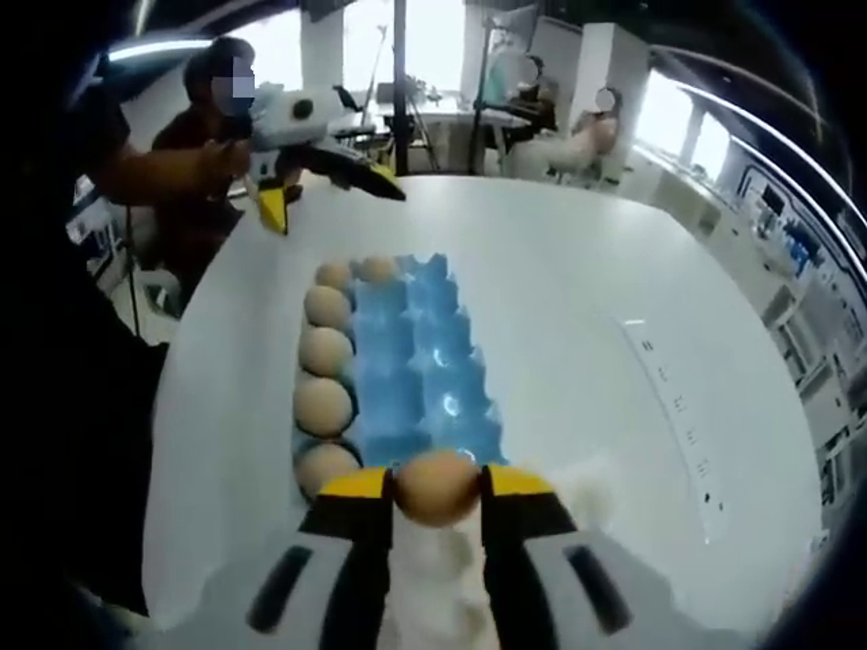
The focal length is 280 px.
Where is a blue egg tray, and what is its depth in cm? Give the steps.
Pixel: (413, 378)
Opposite edges: (345, 367), (481, 357)
Size in the image = sqrt((481 - 345)**2 + (367 - 357)**2) = 136 px
Actual size ~ 10.3 cm
Distance from the camera = focal length * actual size / size in the image = 280 * 10.3 / 136 = 21.2 cm
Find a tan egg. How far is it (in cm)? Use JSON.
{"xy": [323, 405], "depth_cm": 16.9}
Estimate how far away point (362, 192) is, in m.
0.486
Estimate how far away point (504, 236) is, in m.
0.399
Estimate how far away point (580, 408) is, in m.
0.228
